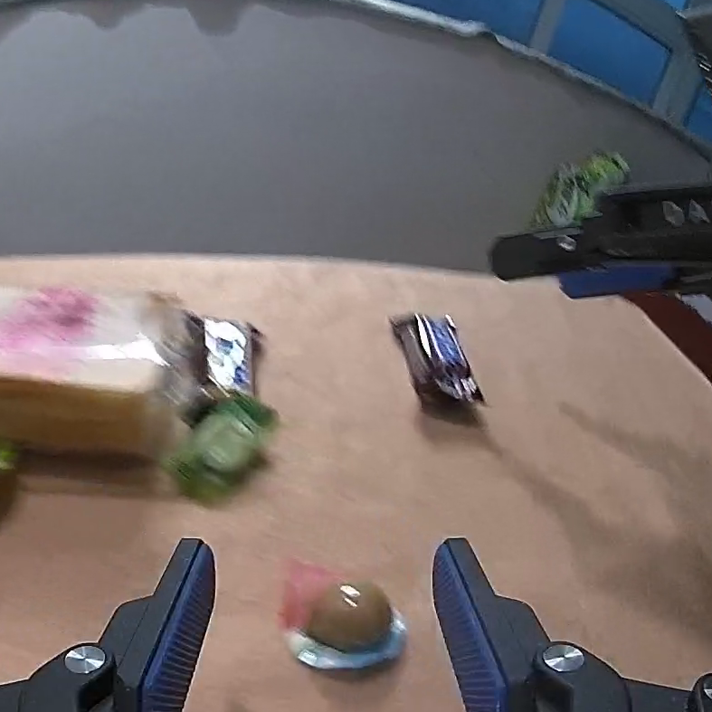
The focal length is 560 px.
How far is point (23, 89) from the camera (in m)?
0.53
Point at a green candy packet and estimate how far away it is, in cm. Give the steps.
Position in the image: (222, 450)
Opposite edges: (182, 491), (264, 405)
Size in pixels = sqrt((264 - 182)**2 + (491 - 405)**2) = 119 px
True size ~ 4.8 cm
Distance = focal length * true size / size in pixels = 560 * 4.8 / 119 = 22.6 cm
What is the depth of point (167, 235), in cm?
74.2
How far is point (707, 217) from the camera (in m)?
0.13
